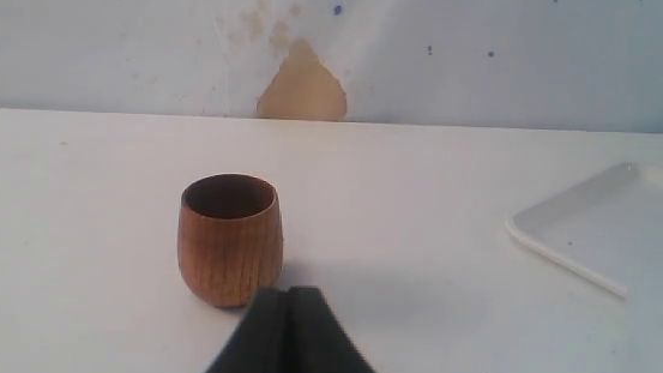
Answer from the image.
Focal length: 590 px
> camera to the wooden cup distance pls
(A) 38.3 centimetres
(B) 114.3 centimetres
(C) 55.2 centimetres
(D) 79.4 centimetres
(A) 38.3 centimetres
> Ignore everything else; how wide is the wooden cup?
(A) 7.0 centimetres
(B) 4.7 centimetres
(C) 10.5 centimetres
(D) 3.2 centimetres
(A) 7.0 centimetres
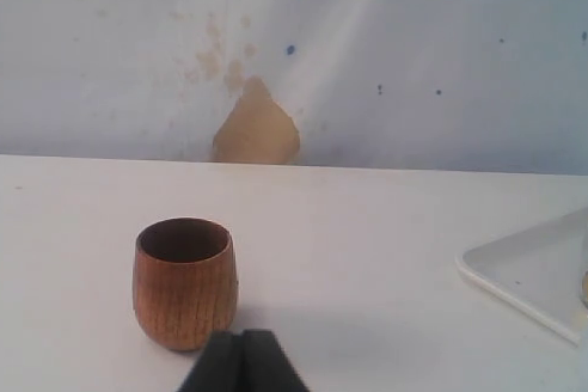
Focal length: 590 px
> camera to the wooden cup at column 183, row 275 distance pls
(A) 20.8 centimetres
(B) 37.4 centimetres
(B) 37.4 centimetres
